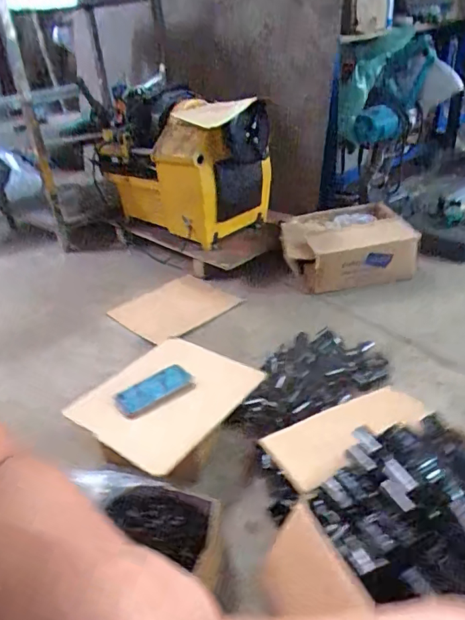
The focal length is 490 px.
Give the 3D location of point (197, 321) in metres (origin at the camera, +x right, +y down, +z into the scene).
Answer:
(-0.098, 0.032, 1.352)

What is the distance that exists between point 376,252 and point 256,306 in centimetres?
37.4

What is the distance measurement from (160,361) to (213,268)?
0.541 m

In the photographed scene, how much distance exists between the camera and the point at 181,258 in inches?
65.19

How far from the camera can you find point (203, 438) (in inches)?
39.37

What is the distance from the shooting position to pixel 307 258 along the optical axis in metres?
1.384

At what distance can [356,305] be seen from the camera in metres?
1.472

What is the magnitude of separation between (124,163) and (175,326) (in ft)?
2.431

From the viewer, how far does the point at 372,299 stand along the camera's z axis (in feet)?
4.735

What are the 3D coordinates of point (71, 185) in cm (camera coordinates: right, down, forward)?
(-64.0, -49.3, 193.8)

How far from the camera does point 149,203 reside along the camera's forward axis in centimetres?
173.6

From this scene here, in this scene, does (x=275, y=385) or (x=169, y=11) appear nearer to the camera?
(x=275, y=385)

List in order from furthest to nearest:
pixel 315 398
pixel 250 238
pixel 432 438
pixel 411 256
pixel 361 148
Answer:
pixel 361 148
pixel 250 238
pixel 411 256
pixel 315 398
pixel 432 438

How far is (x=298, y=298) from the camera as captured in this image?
143.0 centimetres

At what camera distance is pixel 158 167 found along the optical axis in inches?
64.38

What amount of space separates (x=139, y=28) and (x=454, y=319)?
1.767 m

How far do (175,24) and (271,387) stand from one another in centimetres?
159.0

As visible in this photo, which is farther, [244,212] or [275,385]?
[244,212]

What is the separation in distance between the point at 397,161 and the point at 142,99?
103.1cm

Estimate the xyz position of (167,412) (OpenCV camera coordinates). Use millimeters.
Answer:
(-138, 218, 1040)

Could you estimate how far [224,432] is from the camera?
98.9 cm

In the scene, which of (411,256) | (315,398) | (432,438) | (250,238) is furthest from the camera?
(250,238)
